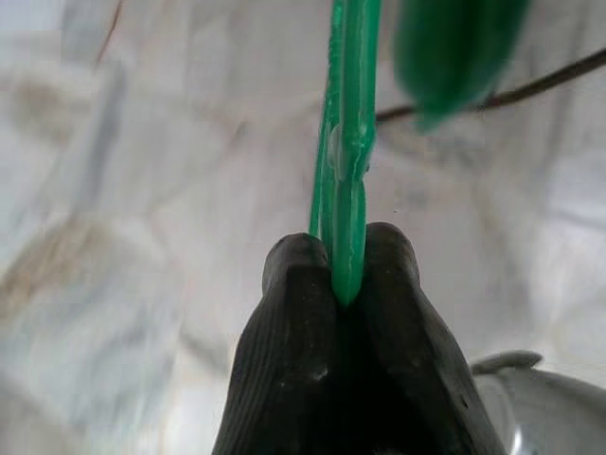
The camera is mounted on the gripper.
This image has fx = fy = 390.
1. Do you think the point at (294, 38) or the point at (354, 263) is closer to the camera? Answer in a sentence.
The point at (354, 263) is closer to the camera.
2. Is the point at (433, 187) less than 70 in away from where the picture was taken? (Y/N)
Y
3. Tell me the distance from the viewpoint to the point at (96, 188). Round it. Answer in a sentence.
Its depth is about 31 in.
